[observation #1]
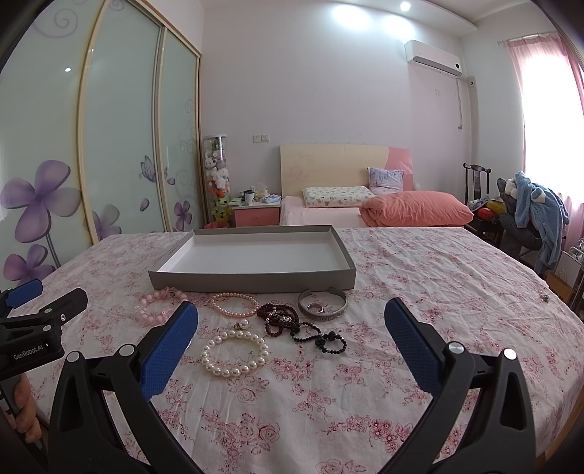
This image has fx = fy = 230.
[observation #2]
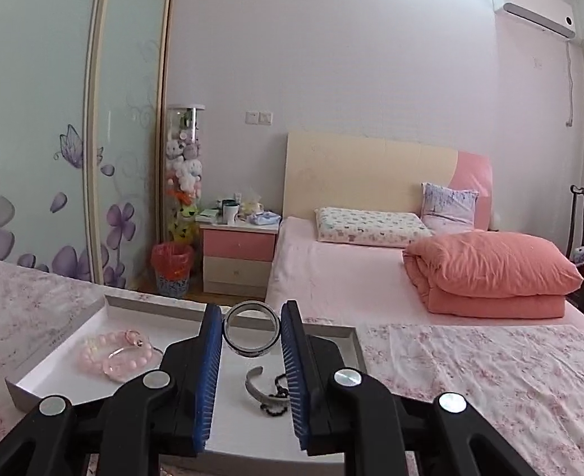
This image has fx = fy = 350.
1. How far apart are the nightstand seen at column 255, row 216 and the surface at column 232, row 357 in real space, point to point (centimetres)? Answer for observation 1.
Around 198.5 cm, point to point.
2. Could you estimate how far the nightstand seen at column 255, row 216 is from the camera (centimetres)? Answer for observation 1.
It's about 214.6 cm away.
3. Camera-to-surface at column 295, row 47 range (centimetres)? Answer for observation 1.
Looks like 184.7 cm.
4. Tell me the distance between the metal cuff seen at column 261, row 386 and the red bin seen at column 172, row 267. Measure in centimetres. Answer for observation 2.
~179.9 cm
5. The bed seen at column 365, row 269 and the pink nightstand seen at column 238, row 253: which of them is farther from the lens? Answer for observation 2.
The pink nightstand, by depth.
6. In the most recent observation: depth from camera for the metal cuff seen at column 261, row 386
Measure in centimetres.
Its depth is about 33.4 cm.
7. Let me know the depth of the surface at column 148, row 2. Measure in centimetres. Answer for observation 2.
Looks like 167.9 cm.
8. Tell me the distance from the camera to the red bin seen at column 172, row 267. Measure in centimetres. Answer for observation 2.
It's 199.5 cm away.
